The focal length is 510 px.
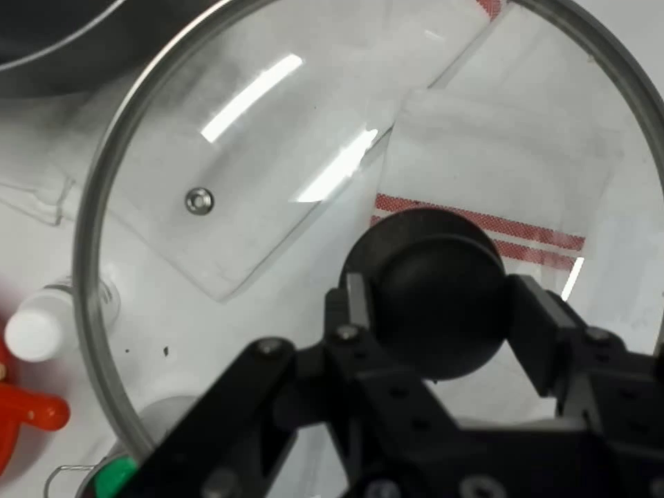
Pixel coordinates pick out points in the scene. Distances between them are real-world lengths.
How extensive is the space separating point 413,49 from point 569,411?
0.25m

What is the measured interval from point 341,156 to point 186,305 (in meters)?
0.14

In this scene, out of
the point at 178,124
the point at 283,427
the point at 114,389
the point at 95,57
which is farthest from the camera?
the point at 178,124

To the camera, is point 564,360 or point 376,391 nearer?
point 376,391

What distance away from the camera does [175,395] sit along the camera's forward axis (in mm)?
346

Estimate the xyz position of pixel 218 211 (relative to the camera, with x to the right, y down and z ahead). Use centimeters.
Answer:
(-7.2, -2.4, 32.4)

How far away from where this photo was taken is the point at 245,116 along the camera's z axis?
1.028 ft

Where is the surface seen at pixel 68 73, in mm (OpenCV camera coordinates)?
(-120, -80, 235)

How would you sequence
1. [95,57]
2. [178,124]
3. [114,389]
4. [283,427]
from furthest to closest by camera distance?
[178,124] → [95,57] → [114,389] → [283,427]

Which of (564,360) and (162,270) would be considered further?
(162,270)

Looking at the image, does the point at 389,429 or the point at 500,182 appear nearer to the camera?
the point at 389,429

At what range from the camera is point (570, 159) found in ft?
1.07

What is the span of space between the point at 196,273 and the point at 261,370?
0.23 m

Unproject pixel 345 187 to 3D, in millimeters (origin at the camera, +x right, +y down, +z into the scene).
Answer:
(9, -39, 326)

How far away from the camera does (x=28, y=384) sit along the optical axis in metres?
0.34

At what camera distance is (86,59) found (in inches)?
8.88

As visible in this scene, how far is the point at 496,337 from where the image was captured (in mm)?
160

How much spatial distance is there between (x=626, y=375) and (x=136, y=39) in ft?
0.79

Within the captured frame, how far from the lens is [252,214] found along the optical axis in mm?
327

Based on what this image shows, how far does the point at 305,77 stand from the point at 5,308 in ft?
0.79

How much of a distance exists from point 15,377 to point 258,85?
243 millimetres

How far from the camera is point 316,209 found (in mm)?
328

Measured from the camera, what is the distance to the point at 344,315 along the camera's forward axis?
0.14 metres
